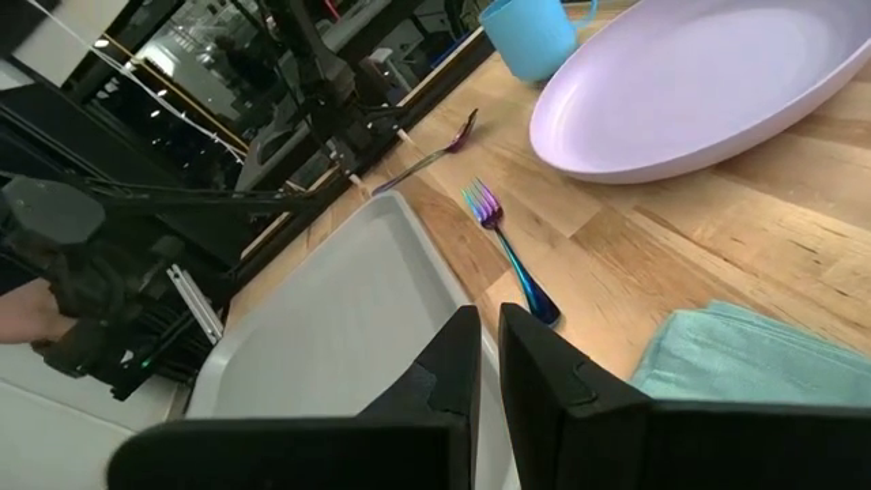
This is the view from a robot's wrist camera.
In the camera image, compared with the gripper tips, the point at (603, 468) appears lower.
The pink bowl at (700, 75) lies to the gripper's right.
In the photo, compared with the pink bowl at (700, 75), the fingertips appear lower.
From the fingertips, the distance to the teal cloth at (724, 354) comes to 0.153 m.
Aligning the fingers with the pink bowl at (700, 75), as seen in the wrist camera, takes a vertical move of 0.060 m up.
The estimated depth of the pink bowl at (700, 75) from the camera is 0.351 m.
